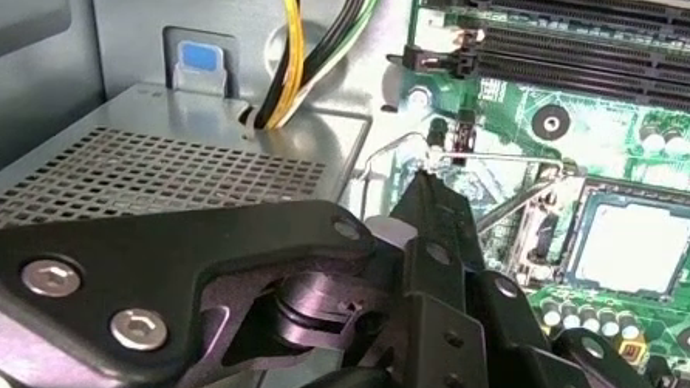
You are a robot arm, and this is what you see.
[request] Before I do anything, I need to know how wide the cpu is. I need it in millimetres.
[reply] 38 mm.
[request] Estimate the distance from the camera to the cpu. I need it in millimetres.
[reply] 210 mm.
